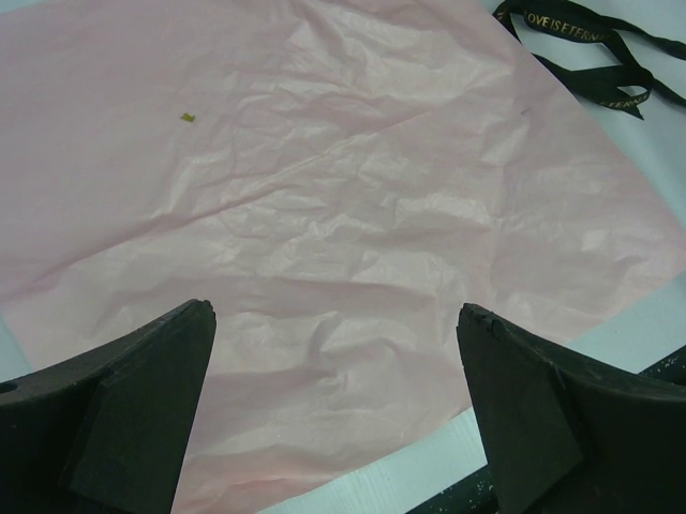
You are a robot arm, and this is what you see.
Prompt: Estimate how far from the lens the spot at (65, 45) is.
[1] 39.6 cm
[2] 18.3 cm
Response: 1

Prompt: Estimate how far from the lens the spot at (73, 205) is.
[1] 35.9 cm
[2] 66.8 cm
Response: 1

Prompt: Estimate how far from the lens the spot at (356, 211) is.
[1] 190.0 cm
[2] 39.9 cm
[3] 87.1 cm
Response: 2

